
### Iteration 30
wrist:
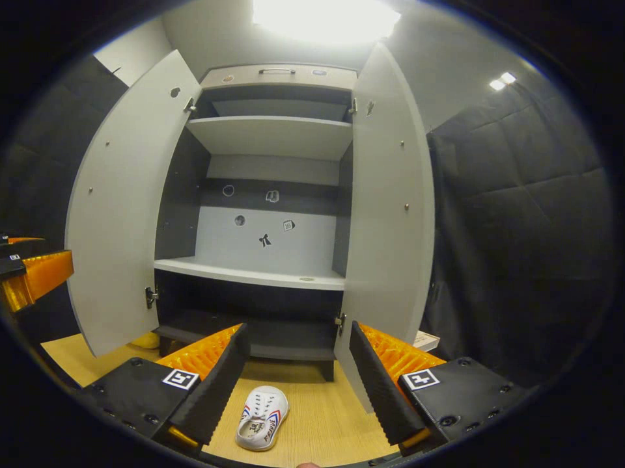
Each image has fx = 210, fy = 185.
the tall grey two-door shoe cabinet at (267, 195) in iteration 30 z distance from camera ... 69.3 cm

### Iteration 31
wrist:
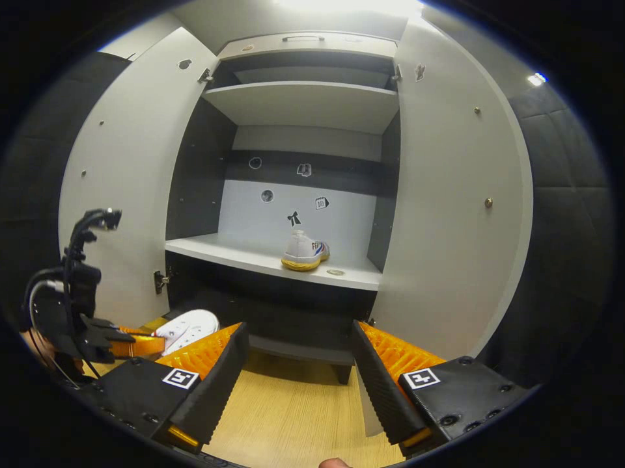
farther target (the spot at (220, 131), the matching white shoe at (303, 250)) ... the spot at (220, 131)
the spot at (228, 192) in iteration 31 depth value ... 62.5 cm
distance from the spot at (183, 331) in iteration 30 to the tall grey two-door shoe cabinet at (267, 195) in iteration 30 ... 54.8 cm
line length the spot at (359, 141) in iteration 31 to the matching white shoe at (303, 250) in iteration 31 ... 45.8 cm
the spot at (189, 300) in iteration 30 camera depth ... 56.5 cm
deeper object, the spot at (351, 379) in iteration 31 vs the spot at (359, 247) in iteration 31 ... the spot at (359, 247) in iteration 31
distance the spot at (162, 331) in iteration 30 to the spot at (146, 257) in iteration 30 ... 21.0 cm
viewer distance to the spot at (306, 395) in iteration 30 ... 33.3 cm
